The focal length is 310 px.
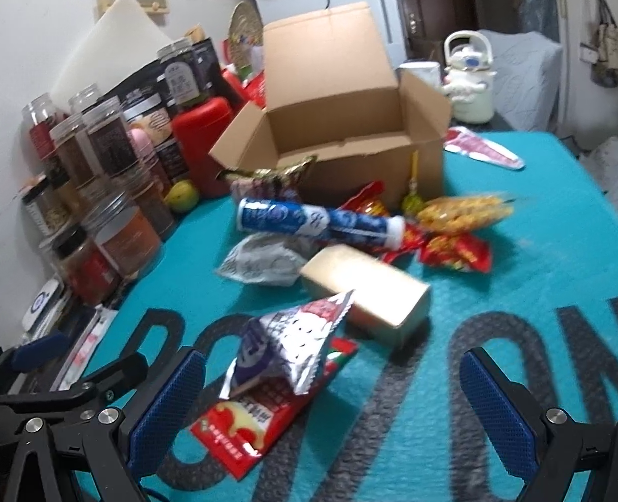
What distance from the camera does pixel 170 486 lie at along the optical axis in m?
0.164

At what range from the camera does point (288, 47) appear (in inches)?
19.86

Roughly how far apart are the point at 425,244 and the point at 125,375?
258mm

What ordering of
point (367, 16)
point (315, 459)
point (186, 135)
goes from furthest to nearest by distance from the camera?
1. point (367, 16)
2. point (186, 135)
3. point (315, 459)

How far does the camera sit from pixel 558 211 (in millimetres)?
270

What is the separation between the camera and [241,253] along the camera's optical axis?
279 millimetres

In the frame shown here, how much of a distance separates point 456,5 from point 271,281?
4109 mm

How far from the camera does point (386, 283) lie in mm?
221

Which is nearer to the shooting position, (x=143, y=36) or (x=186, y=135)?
(x=186, y=135)

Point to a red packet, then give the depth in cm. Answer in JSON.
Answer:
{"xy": [259, 422], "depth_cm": 19.1}

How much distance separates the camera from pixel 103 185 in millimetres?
371

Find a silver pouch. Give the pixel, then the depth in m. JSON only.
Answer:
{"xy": [296, 347], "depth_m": 0.158}

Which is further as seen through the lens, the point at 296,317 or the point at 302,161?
the point at 302,161

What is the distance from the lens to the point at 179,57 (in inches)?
14.51

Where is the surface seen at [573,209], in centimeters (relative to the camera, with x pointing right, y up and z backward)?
(31.0, 5.3, -26.5)

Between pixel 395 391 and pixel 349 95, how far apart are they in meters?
0.455

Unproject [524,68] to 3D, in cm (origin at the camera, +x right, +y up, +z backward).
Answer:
(50.4, 44.6, -51.0)

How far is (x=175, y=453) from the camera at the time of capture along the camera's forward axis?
18.6cm

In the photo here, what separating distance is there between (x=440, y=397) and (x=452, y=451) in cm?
4.0
